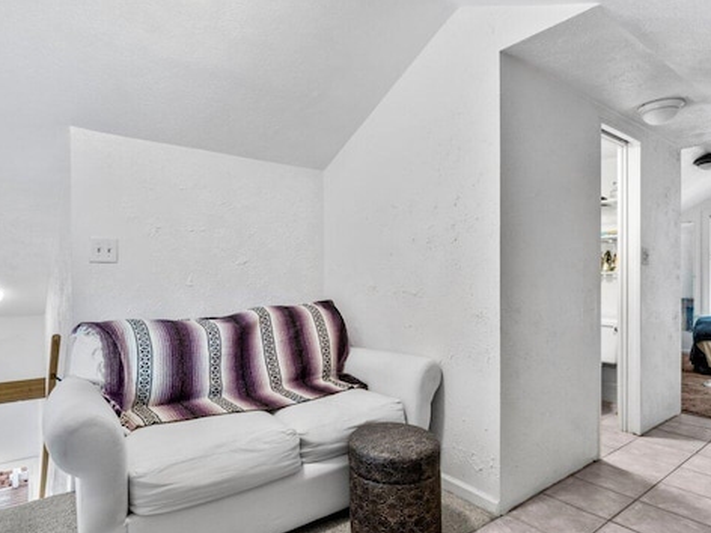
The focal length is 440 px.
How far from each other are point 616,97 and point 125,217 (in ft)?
8.54

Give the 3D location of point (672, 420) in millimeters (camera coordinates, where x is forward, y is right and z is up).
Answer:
(3167, 2225, -1090)

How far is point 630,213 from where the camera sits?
291 centimetres

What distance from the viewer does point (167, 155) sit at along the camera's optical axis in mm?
2345

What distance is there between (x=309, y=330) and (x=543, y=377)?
1.20 metres

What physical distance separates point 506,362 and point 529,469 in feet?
1.77

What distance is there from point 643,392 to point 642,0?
2.34 meters

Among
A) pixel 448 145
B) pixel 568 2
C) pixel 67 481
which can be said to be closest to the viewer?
pixel 568 2

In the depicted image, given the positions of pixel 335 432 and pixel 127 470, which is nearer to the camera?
pixel 127 470

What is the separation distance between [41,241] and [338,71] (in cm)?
203

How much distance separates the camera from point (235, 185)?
2.57 metres

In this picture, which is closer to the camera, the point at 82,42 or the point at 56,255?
the point at 82,42

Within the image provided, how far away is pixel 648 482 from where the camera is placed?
2.21m

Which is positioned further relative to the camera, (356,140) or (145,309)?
(356,140)

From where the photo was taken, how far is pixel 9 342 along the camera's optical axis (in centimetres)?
348

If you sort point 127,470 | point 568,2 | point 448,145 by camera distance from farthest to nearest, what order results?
1. point 448,145
2. point 568,2
3. point 127,470

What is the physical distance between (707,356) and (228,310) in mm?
4772

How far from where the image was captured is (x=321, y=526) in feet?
5.89

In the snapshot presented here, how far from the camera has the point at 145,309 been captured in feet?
7.38

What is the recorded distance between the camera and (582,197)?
2.35m

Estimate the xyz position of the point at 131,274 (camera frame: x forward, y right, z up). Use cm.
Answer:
(221, -113, -4)

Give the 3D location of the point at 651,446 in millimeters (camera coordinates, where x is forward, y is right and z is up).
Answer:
(2684, 1766, -1080)

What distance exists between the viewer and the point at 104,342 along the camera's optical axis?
1.88 meters
